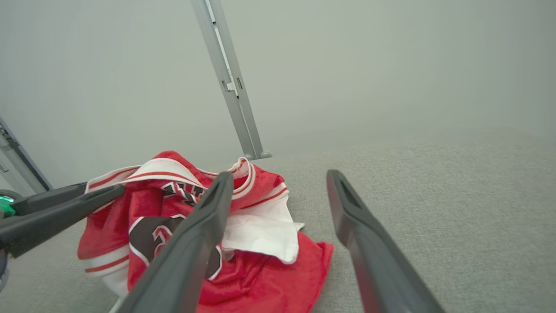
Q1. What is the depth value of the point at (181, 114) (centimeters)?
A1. 79.7

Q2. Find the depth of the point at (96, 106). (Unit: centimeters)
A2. 81.8

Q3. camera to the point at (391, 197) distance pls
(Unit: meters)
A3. 0.297

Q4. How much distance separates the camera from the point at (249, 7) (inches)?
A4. 24.6

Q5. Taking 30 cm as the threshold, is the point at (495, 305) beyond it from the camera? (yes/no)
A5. No.

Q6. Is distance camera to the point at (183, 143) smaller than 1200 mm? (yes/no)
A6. Yes.

